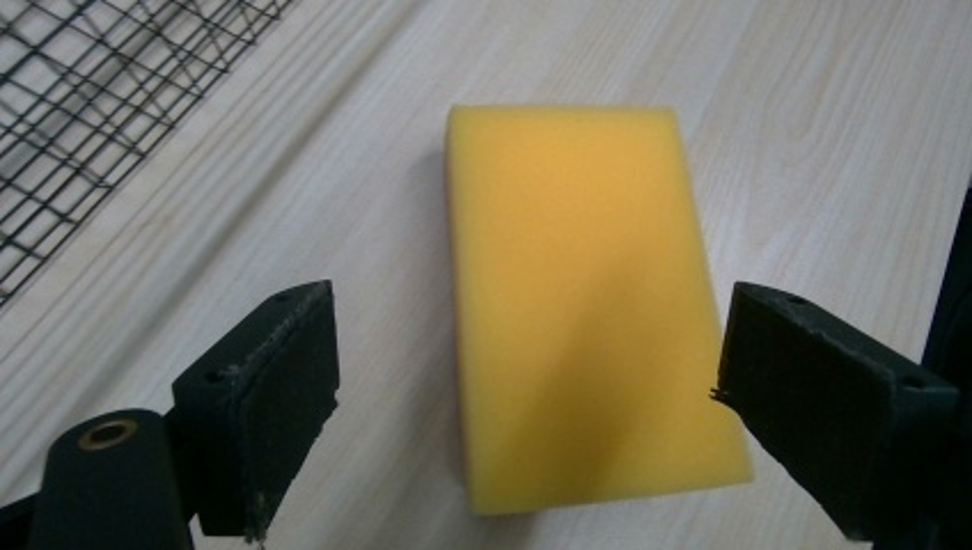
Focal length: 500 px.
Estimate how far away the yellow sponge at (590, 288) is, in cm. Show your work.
True span: about 10.6 cm
Edges: (572, 108), (611, 498)
Apparent span = sqrt((611 - 572)^2 + (498 - 108)^2) = 392 px
Distance from the camera = focal length * true span / apparent span = 500 * 10.6 / 392 = 13.5 cm
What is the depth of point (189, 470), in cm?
6.4
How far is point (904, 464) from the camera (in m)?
0.06
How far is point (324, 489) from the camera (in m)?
0.14
